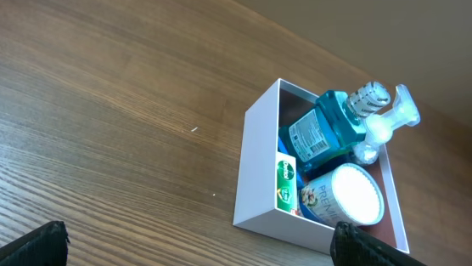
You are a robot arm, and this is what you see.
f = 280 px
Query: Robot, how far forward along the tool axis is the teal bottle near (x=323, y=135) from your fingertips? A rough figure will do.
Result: 25 cm
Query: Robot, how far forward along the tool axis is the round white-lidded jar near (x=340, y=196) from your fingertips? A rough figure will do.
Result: 20 cm
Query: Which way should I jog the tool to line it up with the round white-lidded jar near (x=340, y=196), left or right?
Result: right
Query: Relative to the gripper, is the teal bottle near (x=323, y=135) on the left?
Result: no
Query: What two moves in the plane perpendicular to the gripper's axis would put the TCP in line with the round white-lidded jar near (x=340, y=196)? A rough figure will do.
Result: right by 17 cm and down by 14 cm
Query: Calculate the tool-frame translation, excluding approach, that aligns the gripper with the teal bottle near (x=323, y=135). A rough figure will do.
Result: right by 16 cm and down by 8 cm
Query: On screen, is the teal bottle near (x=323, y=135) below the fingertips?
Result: no
